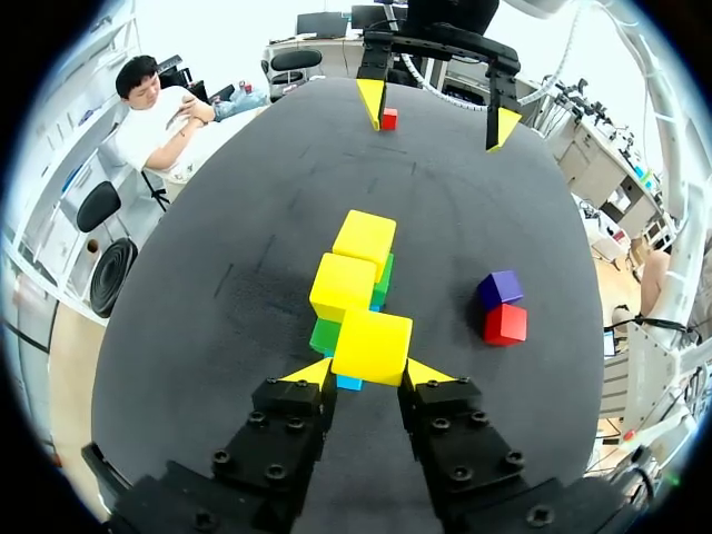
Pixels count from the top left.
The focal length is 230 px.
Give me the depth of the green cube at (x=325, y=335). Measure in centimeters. 13.7 cm
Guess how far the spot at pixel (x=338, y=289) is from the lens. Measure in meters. 0.120 m
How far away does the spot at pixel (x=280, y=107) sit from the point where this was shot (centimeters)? 39.9 cm
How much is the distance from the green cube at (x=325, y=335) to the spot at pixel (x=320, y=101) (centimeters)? 50.1 cm
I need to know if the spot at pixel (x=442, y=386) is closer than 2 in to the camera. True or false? false
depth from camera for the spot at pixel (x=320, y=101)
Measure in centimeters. 41.0 cm
